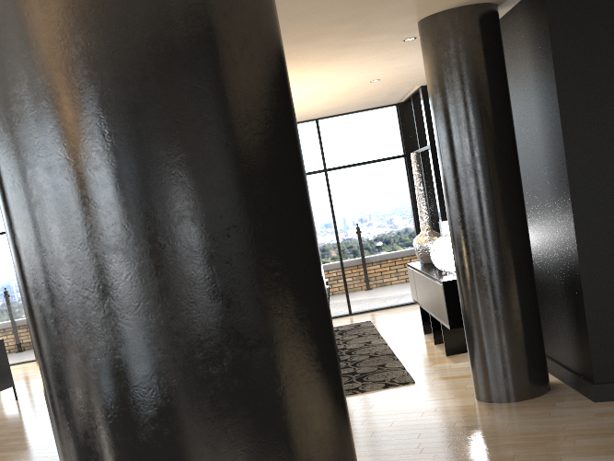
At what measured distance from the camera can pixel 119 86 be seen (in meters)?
2.08

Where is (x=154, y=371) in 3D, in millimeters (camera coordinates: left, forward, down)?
(400, 2097, 367)

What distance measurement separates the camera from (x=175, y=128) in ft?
6.97

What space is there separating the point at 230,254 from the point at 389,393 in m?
4.69

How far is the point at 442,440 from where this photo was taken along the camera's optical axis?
16.9 ft

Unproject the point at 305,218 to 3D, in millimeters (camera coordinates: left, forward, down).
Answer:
(6, 2389, -33)

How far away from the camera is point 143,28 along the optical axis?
2104 millimetres

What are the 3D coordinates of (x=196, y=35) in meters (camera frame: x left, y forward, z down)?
(0.28, 2.17, -0.50)

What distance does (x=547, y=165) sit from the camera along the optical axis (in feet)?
18.7

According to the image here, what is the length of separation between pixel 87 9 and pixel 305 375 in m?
1.11

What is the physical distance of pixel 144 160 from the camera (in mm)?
2096

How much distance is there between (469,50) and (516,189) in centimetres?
99

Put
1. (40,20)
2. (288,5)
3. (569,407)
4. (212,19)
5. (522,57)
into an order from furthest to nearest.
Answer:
1. (522,57)
2. (569,407)
3. (288,5)
4. (212,19)
5. (40,20)

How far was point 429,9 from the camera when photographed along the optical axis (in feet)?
18.2

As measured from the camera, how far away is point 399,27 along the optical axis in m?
5.93

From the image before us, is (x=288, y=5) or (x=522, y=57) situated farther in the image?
(x=522, y=57)

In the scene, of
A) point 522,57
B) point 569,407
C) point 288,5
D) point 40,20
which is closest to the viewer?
point 40,20

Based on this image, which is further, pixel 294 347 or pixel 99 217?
pixel 294 347

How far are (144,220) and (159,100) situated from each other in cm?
30

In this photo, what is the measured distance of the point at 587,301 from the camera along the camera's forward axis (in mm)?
5349

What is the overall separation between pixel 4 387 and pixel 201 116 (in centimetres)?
804

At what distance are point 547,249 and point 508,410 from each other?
1.25 meters

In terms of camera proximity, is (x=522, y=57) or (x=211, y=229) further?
(x=522, y=57)
